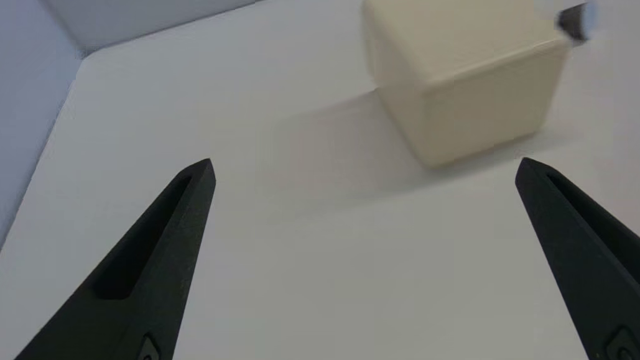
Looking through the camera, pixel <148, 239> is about 8.9 cm away.
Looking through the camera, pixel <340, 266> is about 29.4 cm away.
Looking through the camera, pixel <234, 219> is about 34.9 cm away.
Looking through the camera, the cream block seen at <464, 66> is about 26.2 cm away.
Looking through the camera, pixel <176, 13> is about 60.1 cm away.
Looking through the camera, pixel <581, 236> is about 8.5 cm away.
